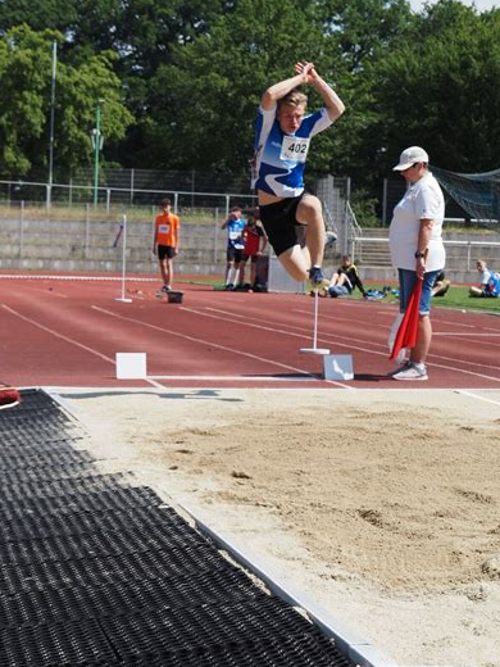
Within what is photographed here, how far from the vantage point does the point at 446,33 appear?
6622 centimetres

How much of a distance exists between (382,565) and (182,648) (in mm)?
1127

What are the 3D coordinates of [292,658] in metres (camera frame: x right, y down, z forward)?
(0.12, 0.90, 3.39)

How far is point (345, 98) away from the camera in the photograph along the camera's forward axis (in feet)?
214

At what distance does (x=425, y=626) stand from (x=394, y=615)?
13cm

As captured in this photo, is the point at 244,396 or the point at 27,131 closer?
the point at 244,396

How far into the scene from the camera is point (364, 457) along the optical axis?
252 inches

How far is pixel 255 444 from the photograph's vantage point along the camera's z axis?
6.78 metres

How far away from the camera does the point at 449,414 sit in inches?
322

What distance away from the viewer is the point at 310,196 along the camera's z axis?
30.3 feet

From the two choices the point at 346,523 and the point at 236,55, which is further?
the point at 236,55

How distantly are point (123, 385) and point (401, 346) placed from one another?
2.37m

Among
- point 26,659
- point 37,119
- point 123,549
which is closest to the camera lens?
point 26,659

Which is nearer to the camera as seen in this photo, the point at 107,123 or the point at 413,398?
the point at 413,398

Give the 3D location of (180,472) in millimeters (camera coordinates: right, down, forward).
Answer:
(-342, 681, 5996)

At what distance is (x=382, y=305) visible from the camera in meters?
24.8

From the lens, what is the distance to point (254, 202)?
45038 millimetres

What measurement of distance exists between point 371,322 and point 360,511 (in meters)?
14.2

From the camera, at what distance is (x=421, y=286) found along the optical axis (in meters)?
10.4

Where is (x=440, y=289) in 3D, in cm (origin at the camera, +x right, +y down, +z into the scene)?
(408, -95, 2621)

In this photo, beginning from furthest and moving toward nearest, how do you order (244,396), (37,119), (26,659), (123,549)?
(37,119) → (244,396) → (123,549) → (26,659)

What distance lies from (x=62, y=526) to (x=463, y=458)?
7.67ft

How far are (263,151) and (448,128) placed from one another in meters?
52.0
